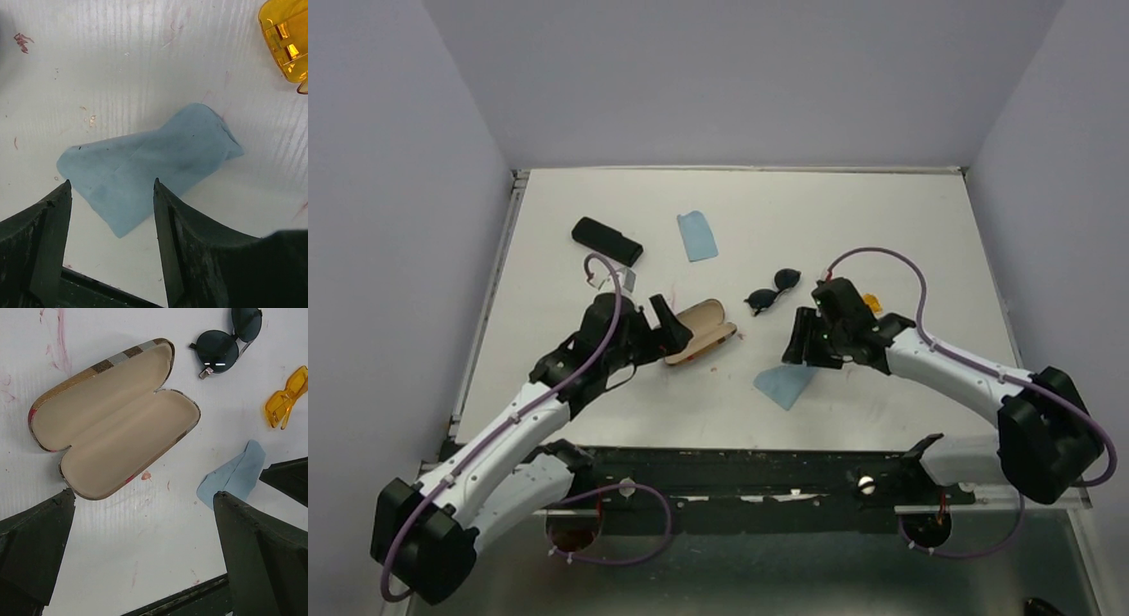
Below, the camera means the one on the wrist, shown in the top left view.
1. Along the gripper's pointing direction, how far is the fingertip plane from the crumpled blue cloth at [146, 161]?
3.7 centimeters
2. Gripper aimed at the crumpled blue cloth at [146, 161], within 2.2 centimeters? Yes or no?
No
